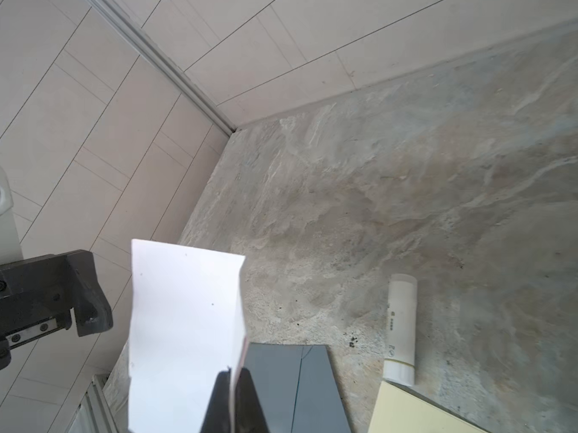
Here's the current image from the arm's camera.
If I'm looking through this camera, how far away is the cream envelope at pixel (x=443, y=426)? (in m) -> about 0.271m
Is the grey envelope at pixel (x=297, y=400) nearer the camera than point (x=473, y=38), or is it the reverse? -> the grey envelope at pixel (x=297, y=400)
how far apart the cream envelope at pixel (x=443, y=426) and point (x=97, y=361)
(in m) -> about 0.731m
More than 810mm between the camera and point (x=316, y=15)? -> no
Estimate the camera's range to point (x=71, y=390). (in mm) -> about 594mm
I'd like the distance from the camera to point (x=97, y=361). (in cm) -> about 63.3cm
